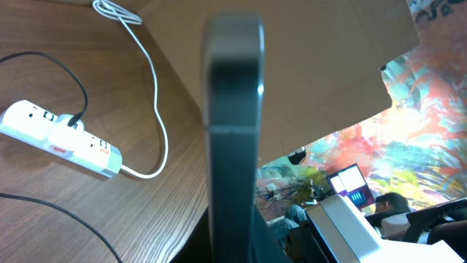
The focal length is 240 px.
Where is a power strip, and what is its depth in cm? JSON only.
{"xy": [30, 123], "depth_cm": 37.5}
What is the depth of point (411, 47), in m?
0.777
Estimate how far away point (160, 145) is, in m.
0.672
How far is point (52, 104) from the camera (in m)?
0.451
